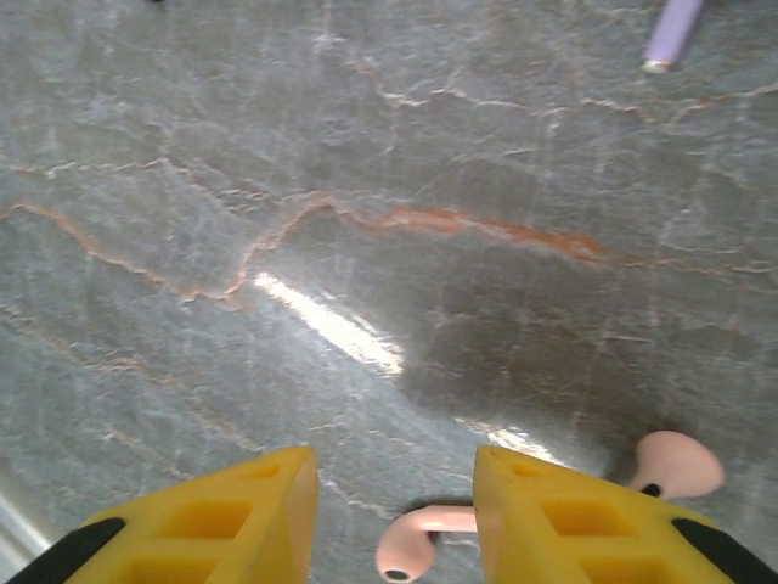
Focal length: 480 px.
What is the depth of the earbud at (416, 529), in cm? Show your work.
Actual size ~ 1.2 cm
Edges: (405, 515), (435, 552)
Size in the image = sqrt((435 - 405)**2 + (552 - 515)**2) = 48 px
Depth = focal length * actual size / size in the image = 480 * 1.2 / 48 = 12.0 cm
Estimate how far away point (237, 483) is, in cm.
7.3
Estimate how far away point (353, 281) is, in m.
0.13
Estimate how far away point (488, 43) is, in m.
0.11
